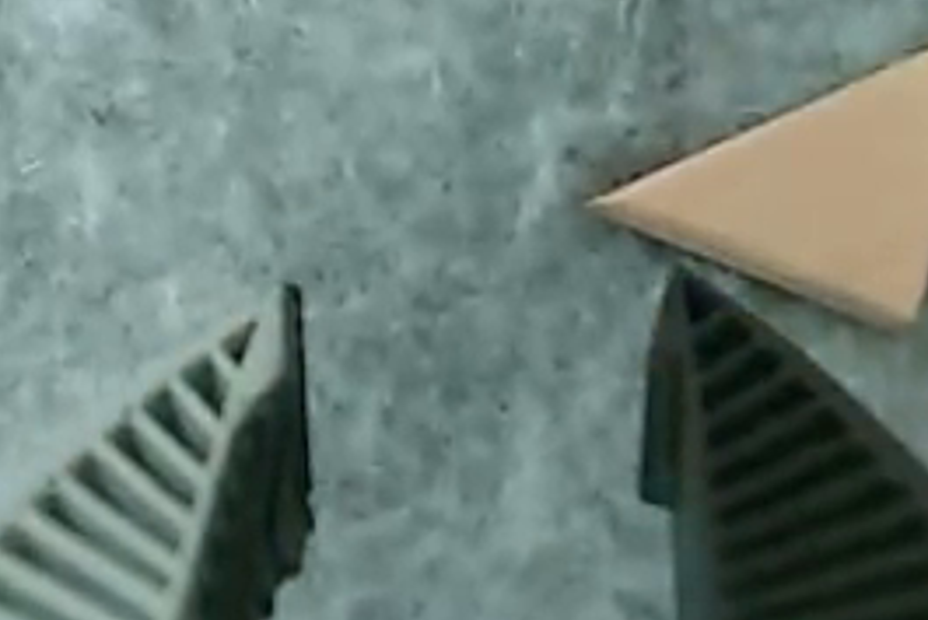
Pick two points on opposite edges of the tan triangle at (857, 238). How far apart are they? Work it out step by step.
Real span ≈ 2.3 cm
Endpoints: (799, 108), (897, 325)
Span in pixels = √((897 − 799)² + (325 − 108)²) = 238 px
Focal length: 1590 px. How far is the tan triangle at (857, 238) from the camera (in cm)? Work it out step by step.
Depth = focal length × real span / span in pixels = 1590 × 2.3 / 238 = 15.4 cm
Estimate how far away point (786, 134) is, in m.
0.15
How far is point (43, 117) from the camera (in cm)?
15.2
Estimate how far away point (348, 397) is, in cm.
15.2
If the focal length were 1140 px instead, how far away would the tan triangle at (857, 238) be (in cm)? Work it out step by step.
Depth = focal length × real span / span in pixels = 1140 × 2.3 / 238 = 11.0 cm
